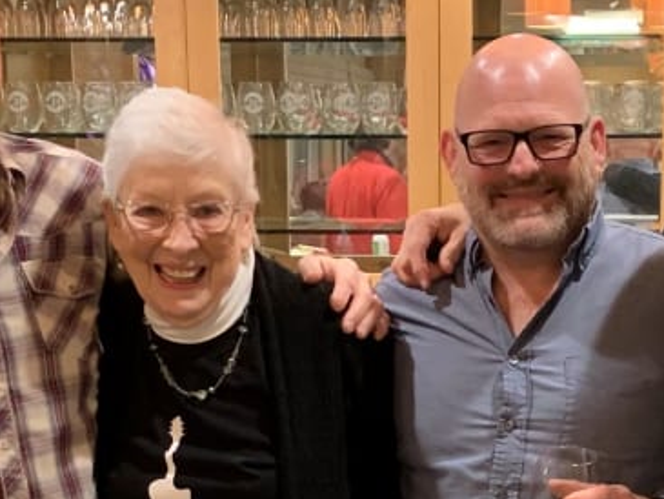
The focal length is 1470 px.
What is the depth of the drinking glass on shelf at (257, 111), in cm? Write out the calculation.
Opposite edges: (254, 80), (254, 135)
Actual size ≈ 15.6 cm
Size in the image = 135 − 80 = 55 px
Depth = focal length × actual size ÷ size in the image = 1470 × 15.6 ÷ 55 = 416.9 cm
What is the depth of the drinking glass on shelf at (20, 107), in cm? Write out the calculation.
Opposite edges: (20, 81), (20, 133)
Actual size ≈ 14.9 cm
Size in the image = 133 − 81 = 52 px
Depth = focal length × actual size ÷ size in the image = 1470 × 14.9 ÷ 52 = 421.2 cm
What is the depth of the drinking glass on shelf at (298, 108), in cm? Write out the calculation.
Opposite edges: (300, 81), (300, 135)
Actual size ≈ 15.4 cm
Size in the image = 135 − 81 = 54 px
Depth = focal length × actual size ÷ size in the image = 1470 × 15.4 ÷ 54 = 419.2 cm
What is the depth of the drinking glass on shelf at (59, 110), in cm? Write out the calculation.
Opposite edges: (61, 81), (61, 134)
Actual size ≈ 15.0 cm
Size in the image = 134 − 81 = 53 px
Depth = focal length × actual size ÷ size in the image = 1470 × 15.0 ÷ 53 = 416.0 cm
